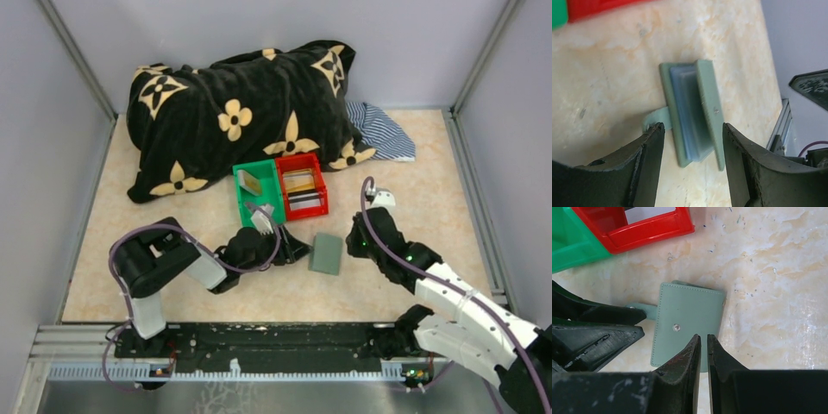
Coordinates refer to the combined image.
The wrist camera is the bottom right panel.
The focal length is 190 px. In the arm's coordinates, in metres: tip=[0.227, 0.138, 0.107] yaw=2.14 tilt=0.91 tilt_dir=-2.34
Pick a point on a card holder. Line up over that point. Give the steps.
Card holder: at (685, 308)
Spot straight below the gripper: (727, 328)
Error right in the picture: about -0.043 m
Error up in the picture: about 0.025 m
Picture right, in the arm's axes = (cos(yaw), sin(yaw)) = (cos(2.14), sin(2.14)) = (-0.539, 0.842)
Picture up, in the arm's axes = (-sin(yaw), cos(yaw)) = (-0.842, -0.539)
Move = error right * picture right + error up * picture up = -0.043 * (-0.539, 0.842) + 0.025 * (-0.842, -0.539) = (0.002, -0.050) m
New position = tip + move = (0.227, 0.138) + (0.002, -0.050) = (0.229, 0.088) m
Length of the move = sqrt(0.002^2 + (-0.050)^2) = 0.050 m
Lined up to begin with (within 0.02 m)? 0.050 >= 0.02, so no
